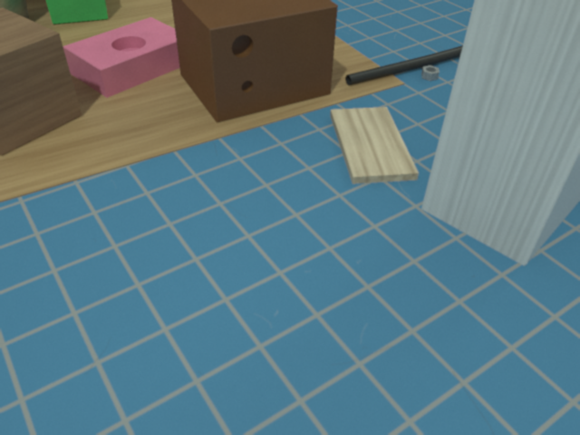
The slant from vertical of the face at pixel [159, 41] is 89°.
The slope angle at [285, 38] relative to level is 90°.
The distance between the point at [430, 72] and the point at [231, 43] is 13 cm.
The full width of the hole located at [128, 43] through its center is 2 cm.
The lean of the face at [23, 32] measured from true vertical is 90°.
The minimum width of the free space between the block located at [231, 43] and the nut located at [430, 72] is 6 cm.
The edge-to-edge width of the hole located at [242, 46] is 1 cm.
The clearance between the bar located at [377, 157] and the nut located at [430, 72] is 5 cm.
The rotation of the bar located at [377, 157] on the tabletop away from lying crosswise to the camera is 83°.
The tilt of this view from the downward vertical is 47°.
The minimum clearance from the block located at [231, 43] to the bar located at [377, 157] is 2 cm.
